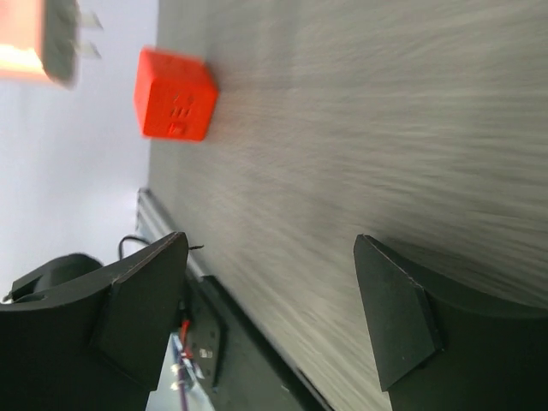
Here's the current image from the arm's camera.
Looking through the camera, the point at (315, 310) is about 18.9cm away.
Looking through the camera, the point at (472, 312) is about 6.6cm away.
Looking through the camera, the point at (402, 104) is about 13.9cm away.
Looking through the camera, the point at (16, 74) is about 14.2cm away.
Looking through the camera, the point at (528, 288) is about 10.2cm away.
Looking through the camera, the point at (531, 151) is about 10.1cm away.
